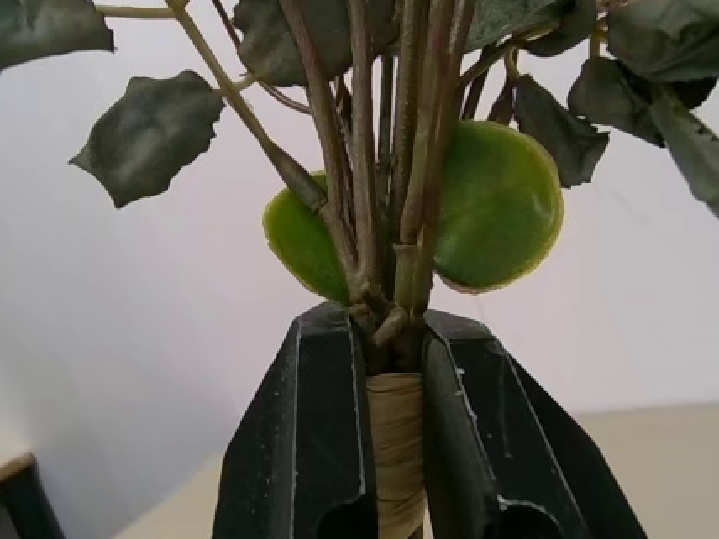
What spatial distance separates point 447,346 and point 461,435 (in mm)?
17

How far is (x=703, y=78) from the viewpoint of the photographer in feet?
0.34

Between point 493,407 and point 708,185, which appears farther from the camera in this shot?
point 708,185

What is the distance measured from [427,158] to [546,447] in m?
0.04

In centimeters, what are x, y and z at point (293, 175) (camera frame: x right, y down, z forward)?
(-1.0, -1.5, 10.4)

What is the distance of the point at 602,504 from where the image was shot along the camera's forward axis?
2.55 inches

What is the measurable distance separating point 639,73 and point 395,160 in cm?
4.3

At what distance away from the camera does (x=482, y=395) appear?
7.3cm

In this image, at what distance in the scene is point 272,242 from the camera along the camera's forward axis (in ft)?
0.34

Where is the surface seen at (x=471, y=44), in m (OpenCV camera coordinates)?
(0.017, -0.034, 0.100)

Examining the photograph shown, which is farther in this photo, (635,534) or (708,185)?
(708,185)

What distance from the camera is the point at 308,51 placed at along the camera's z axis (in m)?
0.10

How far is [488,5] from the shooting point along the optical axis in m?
0.10

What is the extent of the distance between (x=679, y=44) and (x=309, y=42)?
0.179 ft

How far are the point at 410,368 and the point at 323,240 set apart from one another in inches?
0.91

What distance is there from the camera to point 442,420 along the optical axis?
0.254ft

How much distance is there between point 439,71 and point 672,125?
3.9 centimetres

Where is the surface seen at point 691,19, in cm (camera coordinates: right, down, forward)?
(4.8, -3.6, 9.7)

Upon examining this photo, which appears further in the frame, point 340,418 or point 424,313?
point 424,313

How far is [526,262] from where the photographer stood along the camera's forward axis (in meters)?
0.10

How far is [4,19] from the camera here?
10.4 cm
